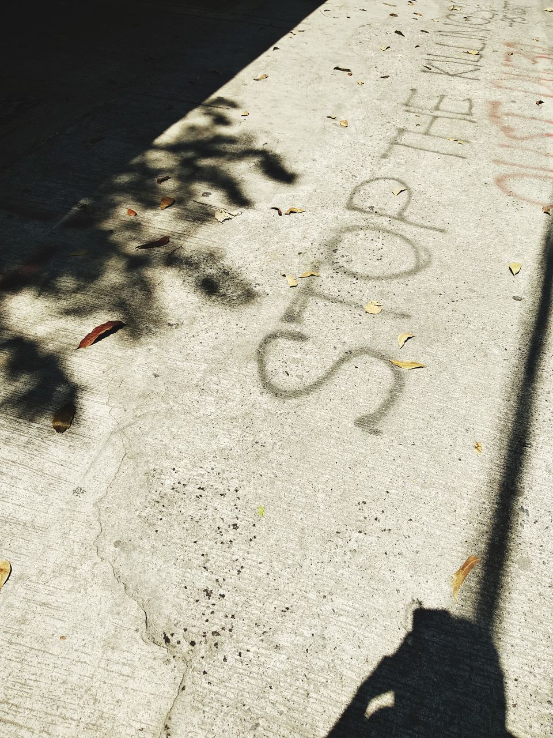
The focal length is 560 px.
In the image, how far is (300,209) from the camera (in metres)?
3.30

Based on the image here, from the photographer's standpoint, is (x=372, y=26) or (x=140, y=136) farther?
(x=372, y=26)

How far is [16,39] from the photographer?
5188 mm

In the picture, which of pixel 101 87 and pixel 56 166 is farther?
pixel 101 87

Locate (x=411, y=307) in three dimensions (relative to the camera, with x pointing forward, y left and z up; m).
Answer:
(2.67, -0.64, 0.29)

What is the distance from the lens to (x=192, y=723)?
143cm

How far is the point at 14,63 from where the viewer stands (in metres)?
4.74

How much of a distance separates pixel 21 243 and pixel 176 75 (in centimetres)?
264

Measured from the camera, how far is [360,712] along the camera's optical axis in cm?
146

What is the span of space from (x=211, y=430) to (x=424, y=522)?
0.82 meters

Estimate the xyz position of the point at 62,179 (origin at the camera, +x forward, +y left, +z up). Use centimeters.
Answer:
(344, 131, 116)

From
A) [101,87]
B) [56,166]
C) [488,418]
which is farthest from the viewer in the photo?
[101,87]

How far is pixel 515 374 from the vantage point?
238 cm

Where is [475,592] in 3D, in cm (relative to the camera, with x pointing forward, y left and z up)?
(169, -60, -67)

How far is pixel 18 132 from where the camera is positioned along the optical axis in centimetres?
384

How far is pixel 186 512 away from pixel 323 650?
602 millimetres

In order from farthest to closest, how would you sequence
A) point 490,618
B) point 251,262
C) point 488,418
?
point 251,262
point 488,418
point 490,618

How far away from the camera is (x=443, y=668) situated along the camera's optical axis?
154 cm

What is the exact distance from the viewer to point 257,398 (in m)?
2.24

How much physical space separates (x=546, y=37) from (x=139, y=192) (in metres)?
5.26

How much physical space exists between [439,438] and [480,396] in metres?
0.30

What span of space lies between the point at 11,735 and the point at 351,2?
310 inches
